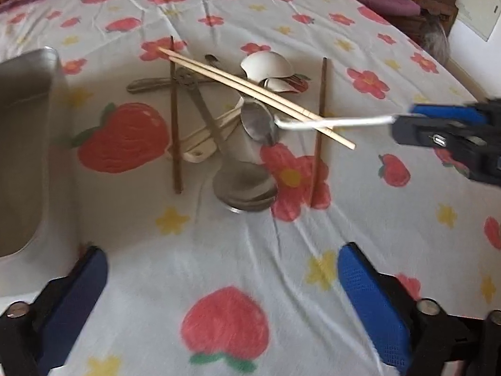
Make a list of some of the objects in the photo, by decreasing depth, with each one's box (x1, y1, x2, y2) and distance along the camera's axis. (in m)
metal spoon: [126, 77, 216, 94]; 0.270 m
light wooden chopstick: [157, 47, 355, 150]; 0.245 m
metal spoon: [204, 54, 279, 147]; 0.238 m
metal spoon: [176, 69, 277, 212]; 0.200 m

